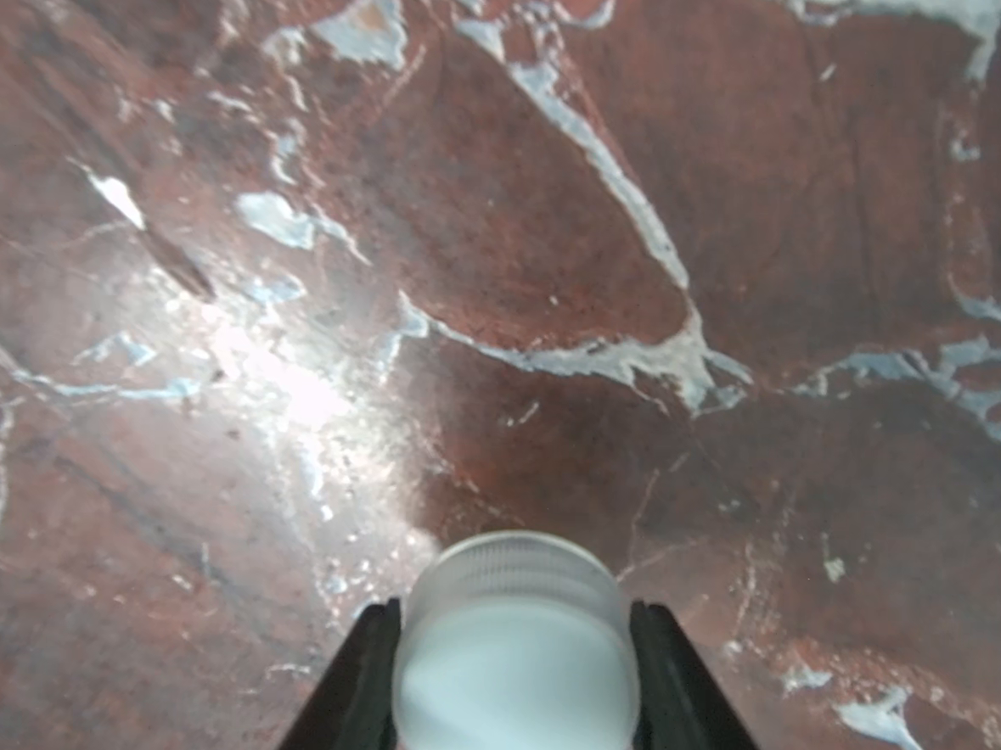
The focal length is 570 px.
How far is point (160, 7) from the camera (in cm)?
8.7
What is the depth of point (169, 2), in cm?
8.7
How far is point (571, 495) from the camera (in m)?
0.11
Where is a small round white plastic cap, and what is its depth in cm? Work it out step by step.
Position in the image: (514, 667)
Opposite edges: (395, 669), (635, 669)
Size in pixels = 635 - 395 = 240 px
True size ≈ 3.5 cm
Distance from the camera = focal length · true size / size in pixels = 570 · 3.5 / 240 = 8.3 cm
